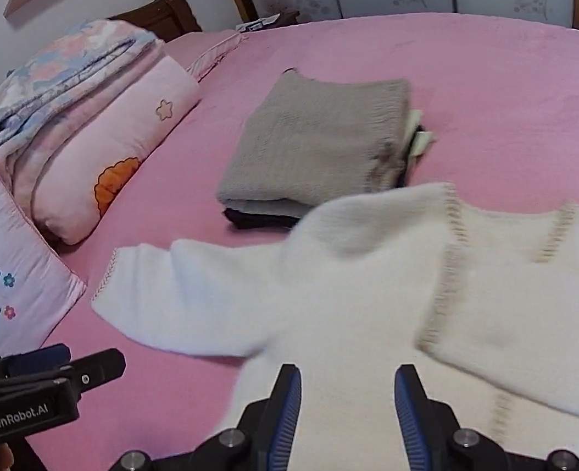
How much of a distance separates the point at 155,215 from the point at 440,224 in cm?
55.1

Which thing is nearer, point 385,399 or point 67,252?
point 385,399

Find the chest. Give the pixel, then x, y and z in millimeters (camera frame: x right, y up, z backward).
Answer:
(355,329), at (72, -103, -357)

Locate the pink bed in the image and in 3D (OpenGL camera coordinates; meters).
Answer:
(538, 89), at (0.528, 0.358, -0.555)

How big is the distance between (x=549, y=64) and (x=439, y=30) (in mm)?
410

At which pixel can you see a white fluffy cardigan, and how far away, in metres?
(390, 314), 0.353 metres

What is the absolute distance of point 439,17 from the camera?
102.1cm

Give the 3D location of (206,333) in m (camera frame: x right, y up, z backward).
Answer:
(-0.111, -0.123, -0.419)

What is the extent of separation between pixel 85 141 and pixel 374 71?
2.461 feet

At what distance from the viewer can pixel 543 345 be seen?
0.859ft

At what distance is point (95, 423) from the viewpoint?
405 millimetres

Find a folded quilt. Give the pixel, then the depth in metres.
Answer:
[87, 111], 0.715 metres

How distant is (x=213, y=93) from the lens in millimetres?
1066

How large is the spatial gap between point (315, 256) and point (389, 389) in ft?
0.634

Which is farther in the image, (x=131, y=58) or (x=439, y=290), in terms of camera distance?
(x=131, y=58)

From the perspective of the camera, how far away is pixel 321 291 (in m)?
0.402

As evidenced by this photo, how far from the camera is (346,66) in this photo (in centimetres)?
86.9

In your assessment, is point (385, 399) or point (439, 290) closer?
point (385, 399)

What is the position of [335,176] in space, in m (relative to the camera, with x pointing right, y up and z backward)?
(0.058, 0.078, -0.436)

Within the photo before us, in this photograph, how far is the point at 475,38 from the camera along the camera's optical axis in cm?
81.1

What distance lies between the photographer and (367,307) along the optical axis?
369mm
